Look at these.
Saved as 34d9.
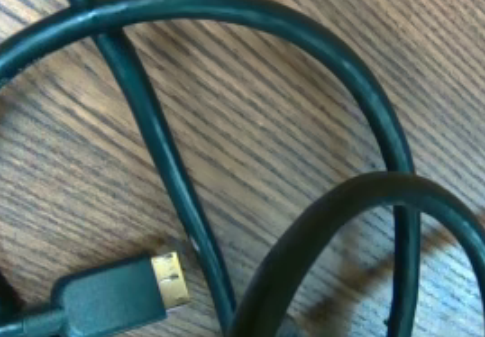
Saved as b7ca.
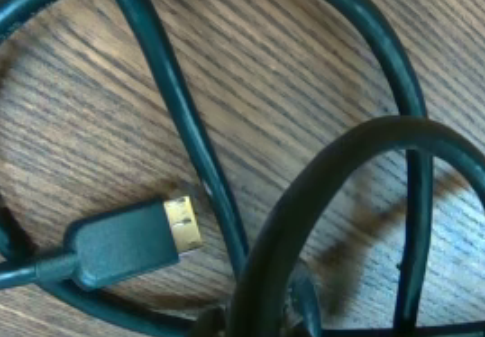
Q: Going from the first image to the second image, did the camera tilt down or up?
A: down
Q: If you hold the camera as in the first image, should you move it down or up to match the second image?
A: down
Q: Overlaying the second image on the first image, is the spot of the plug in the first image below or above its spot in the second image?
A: below
